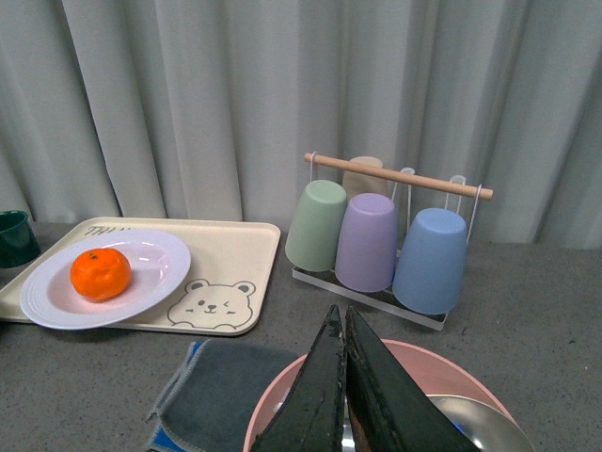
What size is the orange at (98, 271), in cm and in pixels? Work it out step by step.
Physical size ≈ 7.2 cm
Endpoints: (88, 250), (112, 297)
Size in pixels = sqrt((112 - 88)^2 + (297 - 250)^2) = 53 px
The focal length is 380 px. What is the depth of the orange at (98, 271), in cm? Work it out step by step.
Distance from the camera = focal length * physical size / size in pixels = 380 * 7.2 / 53 = 51.6 cm
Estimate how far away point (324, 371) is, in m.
0.074
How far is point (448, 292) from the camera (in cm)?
41.7
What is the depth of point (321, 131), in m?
0.595
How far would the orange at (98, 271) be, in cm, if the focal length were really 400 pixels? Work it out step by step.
Distance from the camera = focal length * physical size / size in pixels = 400 * 7.2 / 53 = 54.3 cm
